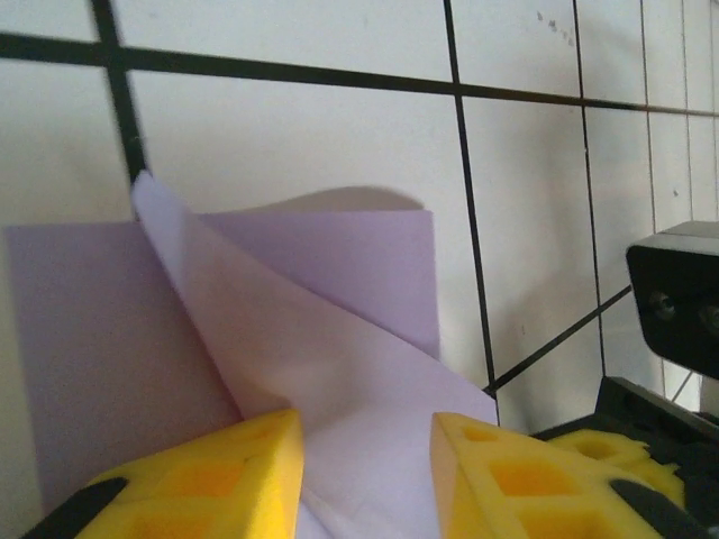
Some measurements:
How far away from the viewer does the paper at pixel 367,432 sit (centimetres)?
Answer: 11.5
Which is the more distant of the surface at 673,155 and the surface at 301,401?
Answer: surface at 673,155
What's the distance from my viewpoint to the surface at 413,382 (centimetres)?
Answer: 12.5
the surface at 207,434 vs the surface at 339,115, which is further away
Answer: surface at 339,115
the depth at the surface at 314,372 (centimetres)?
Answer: 10.3
